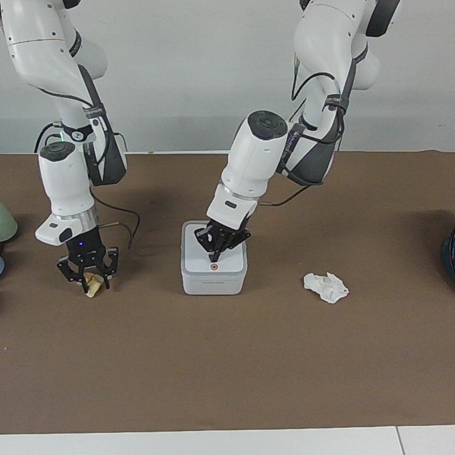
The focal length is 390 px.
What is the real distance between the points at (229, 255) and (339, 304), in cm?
30.5
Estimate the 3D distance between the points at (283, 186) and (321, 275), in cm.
32.0
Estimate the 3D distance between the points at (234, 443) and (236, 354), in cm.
17.6
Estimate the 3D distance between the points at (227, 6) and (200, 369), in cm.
132.9
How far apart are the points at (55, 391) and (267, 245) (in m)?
0.613
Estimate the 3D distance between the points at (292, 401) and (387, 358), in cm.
24.4
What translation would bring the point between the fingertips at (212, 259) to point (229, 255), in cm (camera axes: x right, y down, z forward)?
4.0, -0.9, -0.2
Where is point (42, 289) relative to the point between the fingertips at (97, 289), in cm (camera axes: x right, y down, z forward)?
-13.8, 0.1, 1.7
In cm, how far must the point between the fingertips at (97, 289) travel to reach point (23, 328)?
18.4
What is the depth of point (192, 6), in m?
1.487
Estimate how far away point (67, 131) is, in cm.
128.3
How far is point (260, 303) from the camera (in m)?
0.945
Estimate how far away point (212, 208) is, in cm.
68.7
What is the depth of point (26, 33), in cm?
72.6
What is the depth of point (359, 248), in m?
1.041
